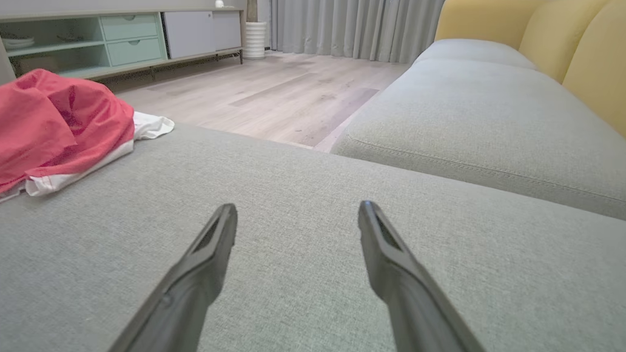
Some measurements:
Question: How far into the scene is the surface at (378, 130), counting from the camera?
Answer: Its depth is about 583 mm.

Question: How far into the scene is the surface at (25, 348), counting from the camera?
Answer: Its depth is about 153 mm.

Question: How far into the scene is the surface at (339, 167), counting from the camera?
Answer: Its depth is about 372 mm.

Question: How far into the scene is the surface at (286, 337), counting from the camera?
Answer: Its depth is about 166 mm.

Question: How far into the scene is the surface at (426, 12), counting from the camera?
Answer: Its depth is about 3170 mm.

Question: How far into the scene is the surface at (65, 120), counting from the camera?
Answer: Its depth is about 332 mm.

